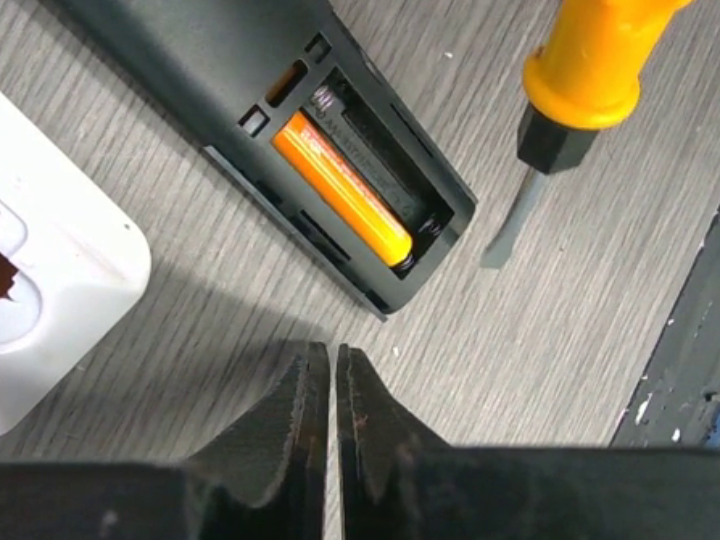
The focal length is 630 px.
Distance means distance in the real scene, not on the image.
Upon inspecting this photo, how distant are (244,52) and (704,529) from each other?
0.354 feet

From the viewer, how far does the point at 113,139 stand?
121 millimetres

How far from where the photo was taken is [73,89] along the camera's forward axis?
0.380 feet

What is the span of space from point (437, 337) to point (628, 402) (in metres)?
0.097

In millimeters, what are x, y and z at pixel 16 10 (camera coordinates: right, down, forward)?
(-60, -45, 109)

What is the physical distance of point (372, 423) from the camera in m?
0.092

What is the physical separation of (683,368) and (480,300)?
0.368 ft

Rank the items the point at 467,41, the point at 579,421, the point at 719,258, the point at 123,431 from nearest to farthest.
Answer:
the point at 123,431
the point at 467,41
the point at 579,421
the point at 719,258

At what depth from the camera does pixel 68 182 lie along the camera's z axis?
0.101 metres

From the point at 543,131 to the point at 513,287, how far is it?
0.083 metres

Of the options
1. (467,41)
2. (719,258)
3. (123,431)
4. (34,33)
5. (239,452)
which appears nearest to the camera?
(239,452)

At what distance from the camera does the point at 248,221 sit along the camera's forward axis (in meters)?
0.139

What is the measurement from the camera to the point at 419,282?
0.154 m

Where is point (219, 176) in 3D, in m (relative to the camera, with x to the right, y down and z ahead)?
(-0.030, -0.020, 0.134)

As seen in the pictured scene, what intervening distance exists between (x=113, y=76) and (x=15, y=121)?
27 mm

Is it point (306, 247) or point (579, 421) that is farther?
point (579, 421)

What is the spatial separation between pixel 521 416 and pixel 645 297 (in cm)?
6.5

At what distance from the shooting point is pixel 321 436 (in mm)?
89

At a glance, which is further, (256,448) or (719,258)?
(719,258)

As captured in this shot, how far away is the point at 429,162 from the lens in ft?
0.484

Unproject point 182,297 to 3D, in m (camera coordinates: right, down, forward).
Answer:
(-0.038, 0.006, 0.134)

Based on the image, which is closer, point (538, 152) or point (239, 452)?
point (239, 452)

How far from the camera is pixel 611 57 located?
92 millimetres
